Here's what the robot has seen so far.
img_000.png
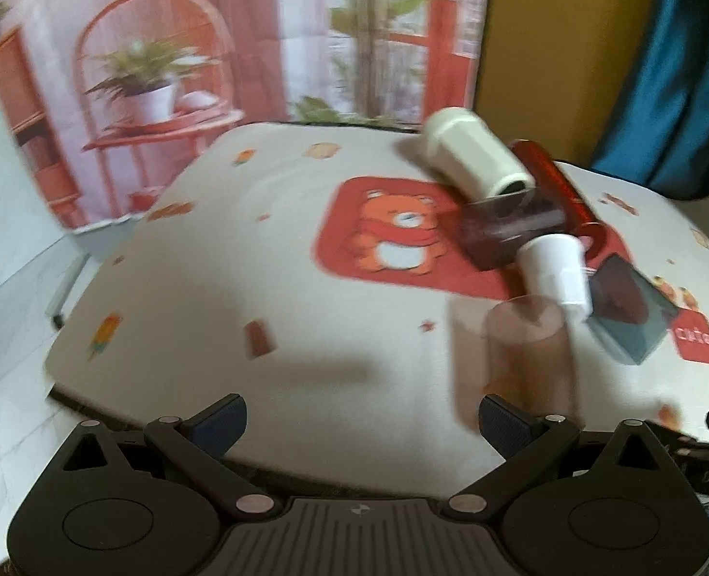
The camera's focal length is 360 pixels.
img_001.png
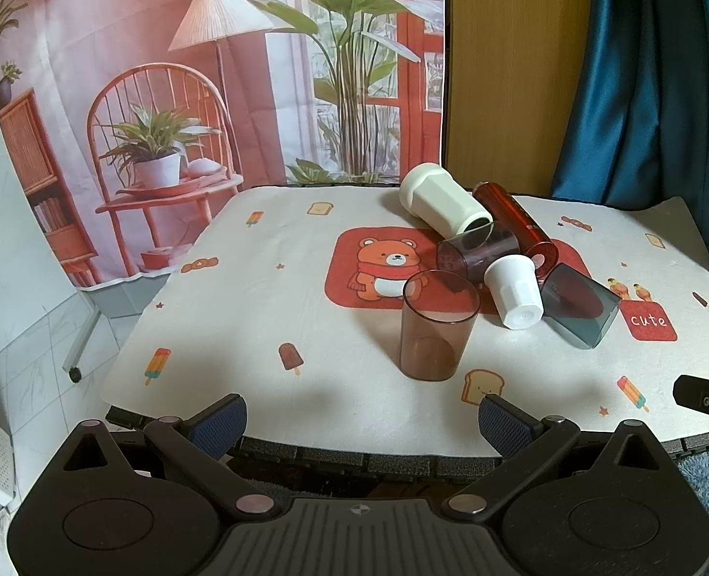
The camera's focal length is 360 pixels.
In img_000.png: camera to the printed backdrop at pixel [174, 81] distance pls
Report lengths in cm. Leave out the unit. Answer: 62.9
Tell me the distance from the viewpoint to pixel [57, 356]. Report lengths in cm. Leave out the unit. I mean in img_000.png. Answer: 27.3
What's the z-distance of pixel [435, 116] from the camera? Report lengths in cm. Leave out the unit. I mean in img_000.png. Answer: 40.7
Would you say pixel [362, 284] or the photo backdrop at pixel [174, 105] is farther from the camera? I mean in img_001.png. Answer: photo backdrop at pixel [174, 105]
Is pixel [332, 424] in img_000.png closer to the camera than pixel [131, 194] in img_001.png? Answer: Yes
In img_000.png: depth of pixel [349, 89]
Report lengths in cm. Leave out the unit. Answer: 67.8
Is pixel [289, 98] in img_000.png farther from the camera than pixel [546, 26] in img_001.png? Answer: Yes
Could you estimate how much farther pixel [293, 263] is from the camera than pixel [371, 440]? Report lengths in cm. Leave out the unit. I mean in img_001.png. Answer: 20.2
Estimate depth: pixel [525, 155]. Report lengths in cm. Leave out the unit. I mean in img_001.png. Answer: 66.9
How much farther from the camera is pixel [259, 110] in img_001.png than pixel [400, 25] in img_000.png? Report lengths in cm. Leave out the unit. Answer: 18.5
